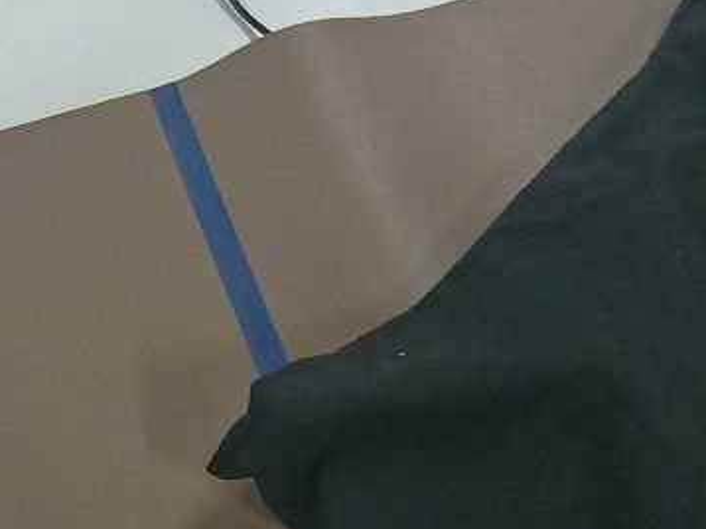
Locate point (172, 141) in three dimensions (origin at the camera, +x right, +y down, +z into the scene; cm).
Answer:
(-6.2, -4.2, 31.2)

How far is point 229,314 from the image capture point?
0.939 feet

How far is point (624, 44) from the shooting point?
353 millimetres

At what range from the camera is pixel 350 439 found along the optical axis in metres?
0.251

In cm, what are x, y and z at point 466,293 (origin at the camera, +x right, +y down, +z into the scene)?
(3.4, 0.9, 28.3)

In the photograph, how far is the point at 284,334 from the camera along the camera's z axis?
0.935 feet

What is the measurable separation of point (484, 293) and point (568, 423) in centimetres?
4.6

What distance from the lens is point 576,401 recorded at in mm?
266

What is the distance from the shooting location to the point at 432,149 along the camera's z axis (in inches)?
12.66

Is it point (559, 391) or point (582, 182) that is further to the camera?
point (582, 182)

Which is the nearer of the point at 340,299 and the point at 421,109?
the point at 340,299

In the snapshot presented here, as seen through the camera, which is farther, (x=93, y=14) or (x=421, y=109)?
(x=93, y=14)

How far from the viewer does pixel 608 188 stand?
30.9cm

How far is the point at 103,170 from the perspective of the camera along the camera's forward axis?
11.99 inches

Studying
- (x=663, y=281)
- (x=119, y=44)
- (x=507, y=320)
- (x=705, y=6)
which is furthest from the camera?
(x=119, y=44)

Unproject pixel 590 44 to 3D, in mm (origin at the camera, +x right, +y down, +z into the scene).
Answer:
(87, -81, 351)

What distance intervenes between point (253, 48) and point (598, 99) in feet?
0.410

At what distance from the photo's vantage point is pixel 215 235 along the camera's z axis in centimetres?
29.8

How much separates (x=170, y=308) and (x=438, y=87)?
126 millimetres

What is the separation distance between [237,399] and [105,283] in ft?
0.189

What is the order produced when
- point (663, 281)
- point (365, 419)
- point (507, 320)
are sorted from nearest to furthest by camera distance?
1. point (365, 419)
2. point (507, 320)
3. point (663, 281)

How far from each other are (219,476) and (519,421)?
8.7 cm

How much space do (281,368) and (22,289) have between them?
0.295 ft
